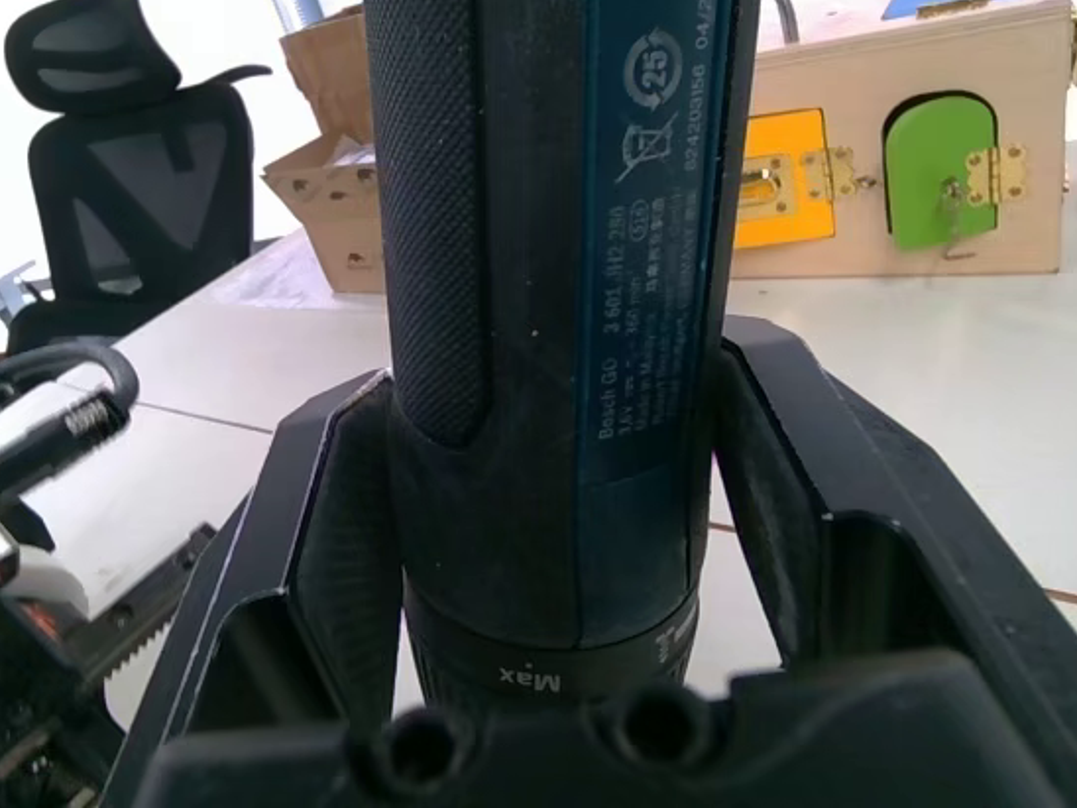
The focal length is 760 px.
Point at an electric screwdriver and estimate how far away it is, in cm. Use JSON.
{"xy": [561, 10], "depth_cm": 5.8}
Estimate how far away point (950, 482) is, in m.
0.06
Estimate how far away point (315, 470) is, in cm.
7.3
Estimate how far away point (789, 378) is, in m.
0.07
